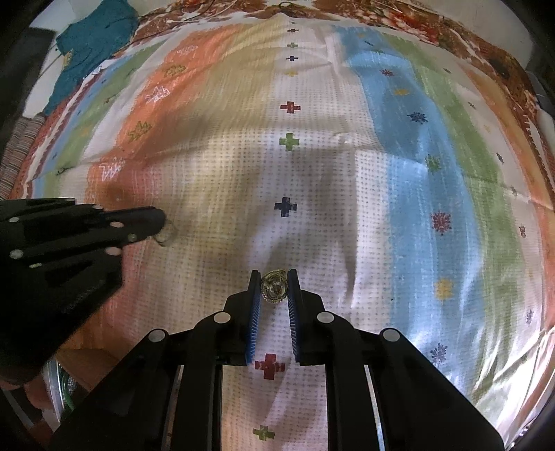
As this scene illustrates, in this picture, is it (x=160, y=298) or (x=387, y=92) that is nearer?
(x=160, y=298)

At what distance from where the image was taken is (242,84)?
207 mm

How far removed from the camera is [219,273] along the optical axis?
14.7 cm

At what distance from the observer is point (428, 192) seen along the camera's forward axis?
0.154 metres

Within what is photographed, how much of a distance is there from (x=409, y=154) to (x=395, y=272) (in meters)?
0.109

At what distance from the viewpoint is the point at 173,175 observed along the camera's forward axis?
0.171 metres

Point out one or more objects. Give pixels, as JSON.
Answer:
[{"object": "pale ring", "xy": [167, 237]}, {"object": "teal garment", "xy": [94, 42]}, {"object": "metal-rimmed container", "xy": [57, 392]}, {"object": "ornate gold ring", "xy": [274, 286]}]

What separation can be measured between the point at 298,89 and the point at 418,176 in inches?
5.99

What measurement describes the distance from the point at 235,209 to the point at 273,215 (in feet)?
0.100

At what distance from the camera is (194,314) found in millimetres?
138

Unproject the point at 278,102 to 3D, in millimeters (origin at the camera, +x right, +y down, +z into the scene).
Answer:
(2, -128, 191)

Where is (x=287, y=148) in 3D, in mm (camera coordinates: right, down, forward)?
(8, -64, 167)

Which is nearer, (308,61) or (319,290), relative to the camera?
(319,290)

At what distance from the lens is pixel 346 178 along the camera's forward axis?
0.155 m

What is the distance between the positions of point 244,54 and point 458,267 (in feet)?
1.212

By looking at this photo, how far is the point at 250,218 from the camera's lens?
15.7cm

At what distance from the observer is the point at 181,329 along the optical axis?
135mm

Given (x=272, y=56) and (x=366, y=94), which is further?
(x=272, y=56)
